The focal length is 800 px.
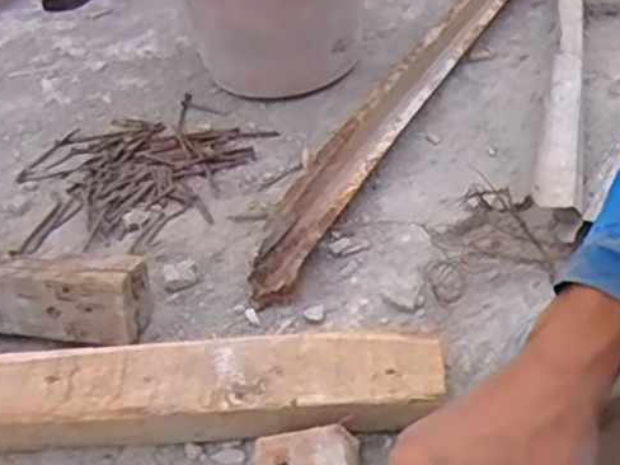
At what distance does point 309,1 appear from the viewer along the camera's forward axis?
71.8 cm

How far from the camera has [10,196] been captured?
0.744m

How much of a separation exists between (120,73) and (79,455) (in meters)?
0.493

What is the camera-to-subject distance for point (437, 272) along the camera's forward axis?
1.873 feet

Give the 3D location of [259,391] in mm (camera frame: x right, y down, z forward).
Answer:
(-29, 94, 496)

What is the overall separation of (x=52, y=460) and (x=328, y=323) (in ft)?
0.632

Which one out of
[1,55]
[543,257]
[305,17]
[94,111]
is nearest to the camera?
[543,257]

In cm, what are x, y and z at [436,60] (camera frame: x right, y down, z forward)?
(13.0, -17.6, 80.2)

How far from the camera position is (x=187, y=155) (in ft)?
2.443

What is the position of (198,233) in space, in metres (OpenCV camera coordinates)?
(-0.089, -0.001, 0.670)

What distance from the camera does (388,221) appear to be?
2.058ft

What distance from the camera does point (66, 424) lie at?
51.1 centimetres

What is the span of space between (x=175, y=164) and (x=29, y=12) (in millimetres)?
480

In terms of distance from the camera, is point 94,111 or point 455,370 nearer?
point 455,370

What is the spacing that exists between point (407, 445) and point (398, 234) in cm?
27.5

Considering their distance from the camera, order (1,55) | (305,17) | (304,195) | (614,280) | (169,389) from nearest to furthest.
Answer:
1. (614,280)
2. (169,389)
3. (304,195)
4. (305,17)
5. (1,55)

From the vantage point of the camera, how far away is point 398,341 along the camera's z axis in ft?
1.648

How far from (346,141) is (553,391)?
37.9 centimetres

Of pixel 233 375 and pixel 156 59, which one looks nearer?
pixel 233 375

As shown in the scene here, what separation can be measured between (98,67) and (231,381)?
527mm

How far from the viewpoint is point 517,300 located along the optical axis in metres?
0.561

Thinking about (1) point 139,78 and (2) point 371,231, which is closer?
(2) point 371,231

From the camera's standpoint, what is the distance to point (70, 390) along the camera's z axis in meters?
0.522
